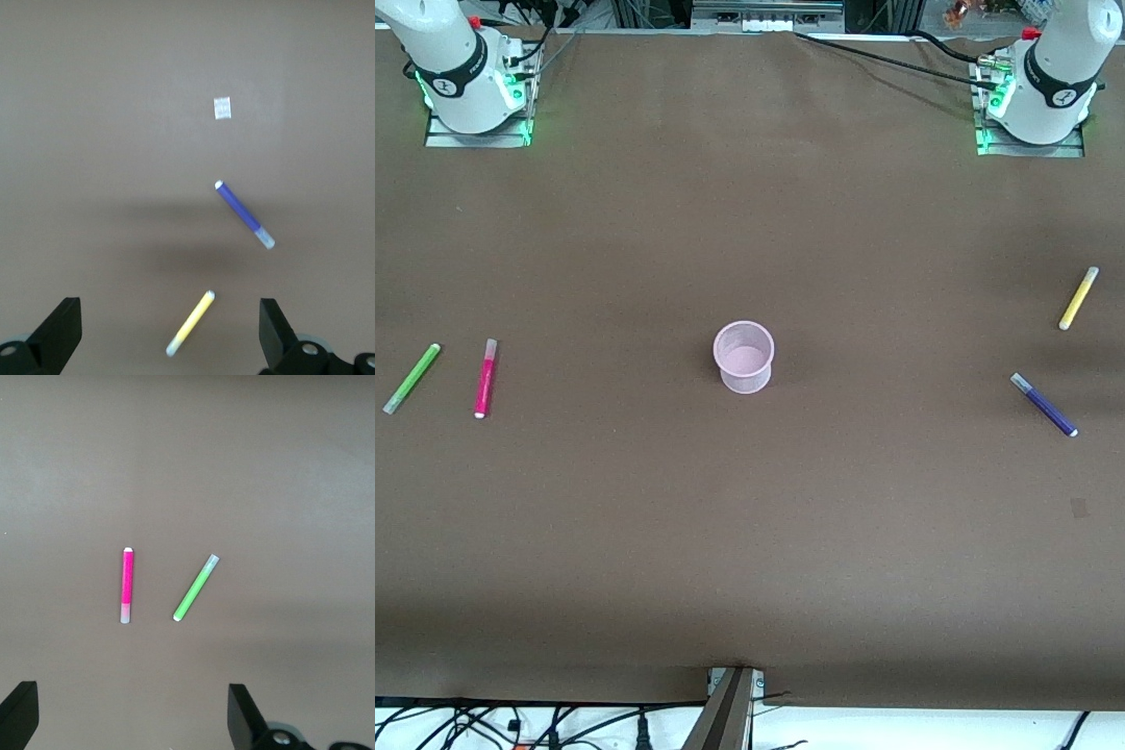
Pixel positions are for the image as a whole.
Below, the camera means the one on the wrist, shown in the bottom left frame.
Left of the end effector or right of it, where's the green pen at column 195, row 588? Right for the green pen at column 195, row 588.
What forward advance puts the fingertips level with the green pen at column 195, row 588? Roughly 0.397 meters ahead of the tips.
